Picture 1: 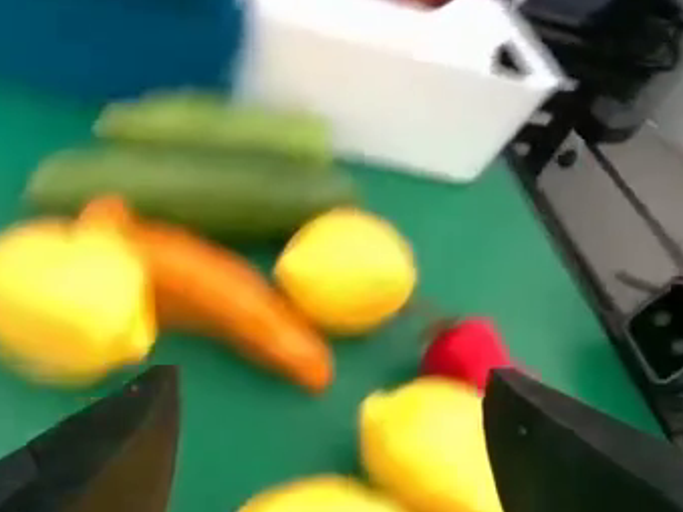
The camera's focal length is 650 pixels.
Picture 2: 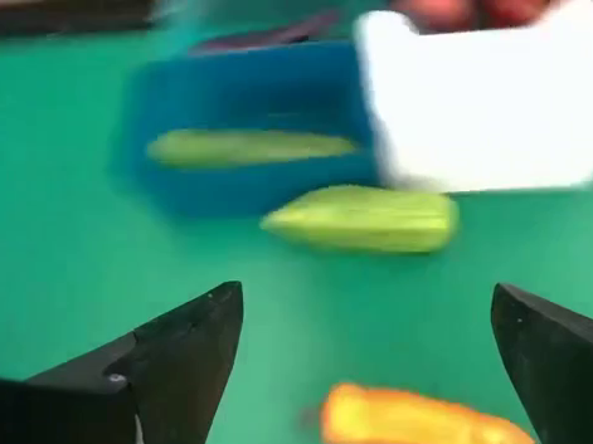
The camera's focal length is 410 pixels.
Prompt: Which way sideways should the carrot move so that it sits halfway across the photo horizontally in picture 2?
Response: Left.

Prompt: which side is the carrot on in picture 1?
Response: Left.

